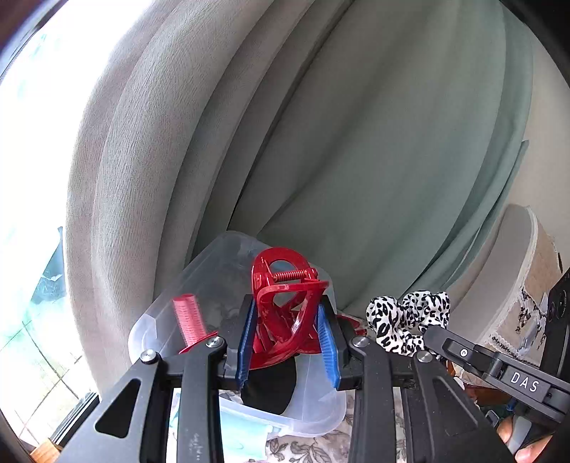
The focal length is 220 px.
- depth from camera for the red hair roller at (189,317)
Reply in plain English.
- The camera sees the red hair roller at (189,317) at a depth of 7.8 in.
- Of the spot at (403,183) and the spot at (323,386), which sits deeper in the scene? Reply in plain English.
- Between the spot at (403,183) and the spot at (323,386), the object deeper in the scene is the spot at (403,183).
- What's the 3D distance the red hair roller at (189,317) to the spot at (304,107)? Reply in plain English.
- The red hair roller at (189,317) and the spot at (304,107) are 16.0 in apart.
